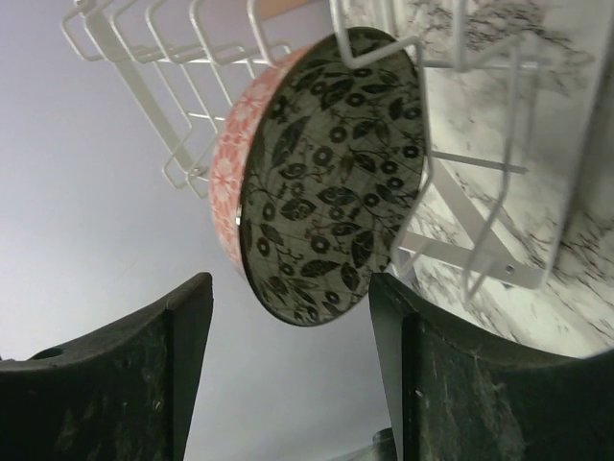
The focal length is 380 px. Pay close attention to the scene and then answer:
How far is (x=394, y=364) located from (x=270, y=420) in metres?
0.630

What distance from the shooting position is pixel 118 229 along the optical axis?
0.549m

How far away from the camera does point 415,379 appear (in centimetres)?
9.1

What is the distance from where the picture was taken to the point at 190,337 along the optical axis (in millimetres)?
117

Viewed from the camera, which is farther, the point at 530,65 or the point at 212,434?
the point at 212,434

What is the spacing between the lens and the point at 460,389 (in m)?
0.065

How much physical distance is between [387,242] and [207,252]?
1.381 feet

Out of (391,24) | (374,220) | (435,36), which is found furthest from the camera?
(391,24)

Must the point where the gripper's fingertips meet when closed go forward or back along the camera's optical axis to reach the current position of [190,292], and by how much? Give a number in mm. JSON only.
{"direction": "back", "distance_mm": 30}

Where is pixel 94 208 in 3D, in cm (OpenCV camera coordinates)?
(-30.8, -3.3, 53.8)

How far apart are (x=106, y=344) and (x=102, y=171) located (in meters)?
0.521

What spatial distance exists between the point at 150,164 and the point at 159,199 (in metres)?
0.050

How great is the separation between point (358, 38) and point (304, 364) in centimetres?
58.5

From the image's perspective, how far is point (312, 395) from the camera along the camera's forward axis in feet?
2.139

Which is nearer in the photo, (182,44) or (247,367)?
(182,44)

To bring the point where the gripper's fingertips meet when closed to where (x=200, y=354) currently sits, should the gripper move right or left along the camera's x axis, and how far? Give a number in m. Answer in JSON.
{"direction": "left", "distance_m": 0.030}

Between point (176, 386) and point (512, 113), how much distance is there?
164 millimetres

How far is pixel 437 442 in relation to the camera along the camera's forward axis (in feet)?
0.256

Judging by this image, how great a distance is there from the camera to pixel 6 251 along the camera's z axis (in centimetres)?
54.5

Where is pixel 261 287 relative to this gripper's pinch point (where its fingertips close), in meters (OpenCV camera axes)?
(-0.010, 0.002, -0.013)

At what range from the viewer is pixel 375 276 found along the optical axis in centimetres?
14.1

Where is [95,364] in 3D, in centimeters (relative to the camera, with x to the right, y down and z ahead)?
(-3.7, 2.3, 6.5)

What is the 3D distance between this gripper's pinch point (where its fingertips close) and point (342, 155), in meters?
0.066

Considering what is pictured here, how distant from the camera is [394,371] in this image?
0.367 feet

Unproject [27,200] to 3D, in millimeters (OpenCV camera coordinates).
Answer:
(-398, -45, 527)

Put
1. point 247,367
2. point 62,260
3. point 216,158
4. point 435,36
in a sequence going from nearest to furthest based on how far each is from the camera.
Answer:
point 216,158
point 435,36
point 62,260
point 247,367
